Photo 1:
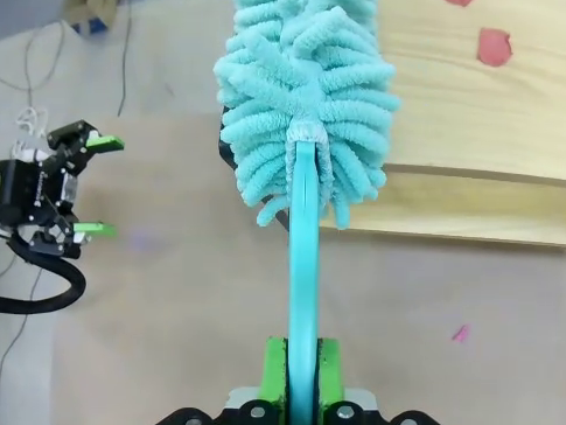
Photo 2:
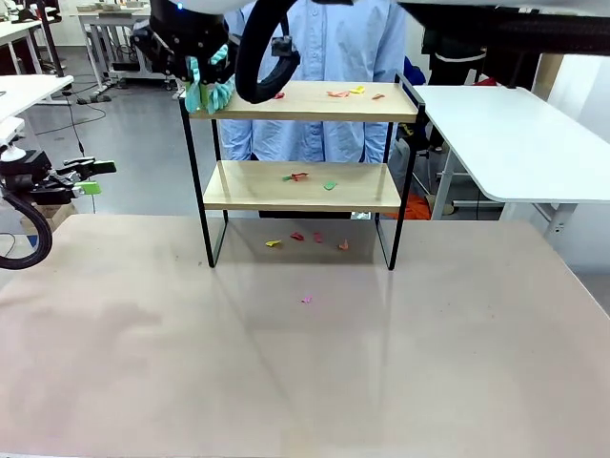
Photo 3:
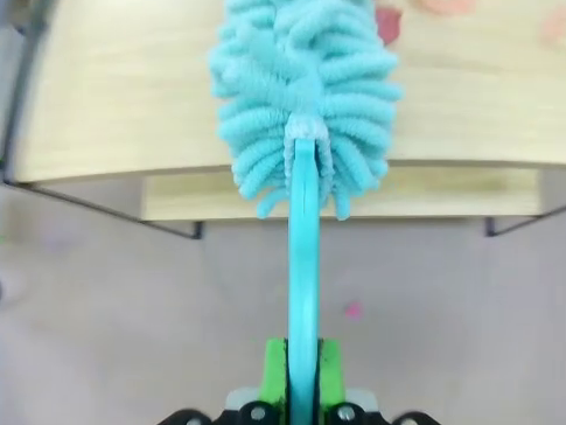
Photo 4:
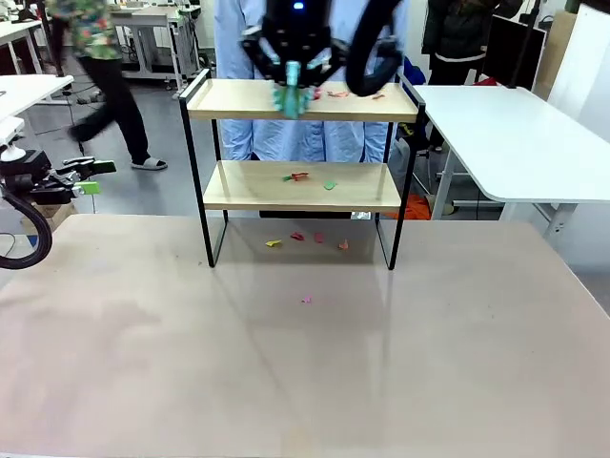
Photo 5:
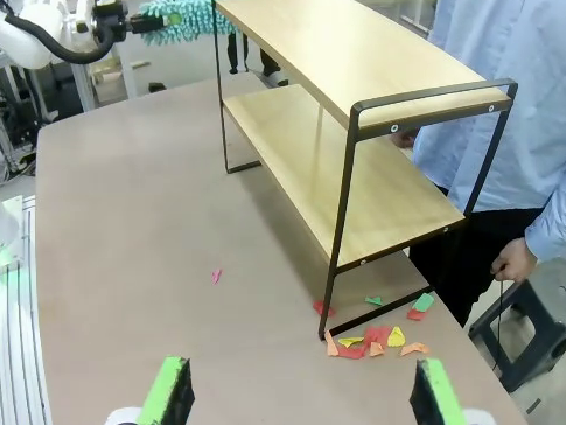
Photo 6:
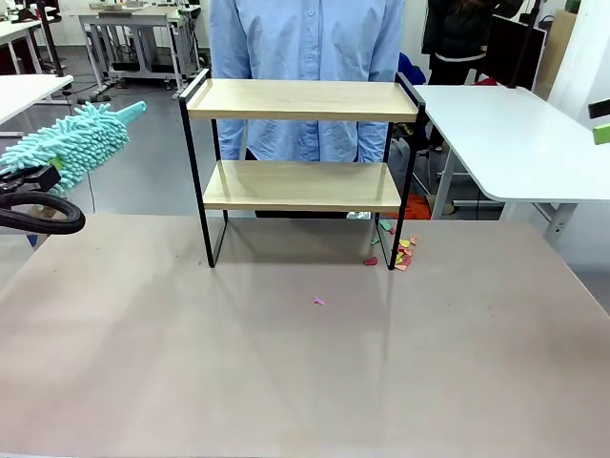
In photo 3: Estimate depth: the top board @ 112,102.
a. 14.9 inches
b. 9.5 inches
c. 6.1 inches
b
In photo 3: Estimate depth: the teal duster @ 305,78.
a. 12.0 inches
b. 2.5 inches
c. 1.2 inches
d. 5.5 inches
d
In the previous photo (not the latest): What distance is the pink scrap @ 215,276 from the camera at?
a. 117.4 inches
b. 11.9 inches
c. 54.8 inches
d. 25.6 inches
d
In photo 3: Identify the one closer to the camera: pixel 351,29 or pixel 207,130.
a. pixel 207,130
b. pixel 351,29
b
